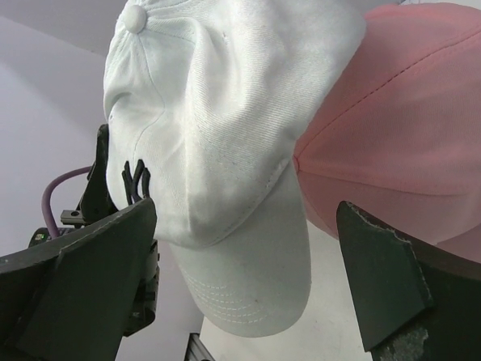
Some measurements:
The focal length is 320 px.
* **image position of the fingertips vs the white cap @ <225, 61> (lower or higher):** lower
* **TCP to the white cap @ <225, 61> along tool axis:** 0.047 meters
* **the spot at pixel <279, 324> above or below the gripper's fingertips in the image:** below
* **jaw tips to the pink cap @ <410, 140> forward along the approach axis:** 0.040 meters
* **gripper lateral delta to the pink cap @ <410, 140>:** 0.088 meters to the right
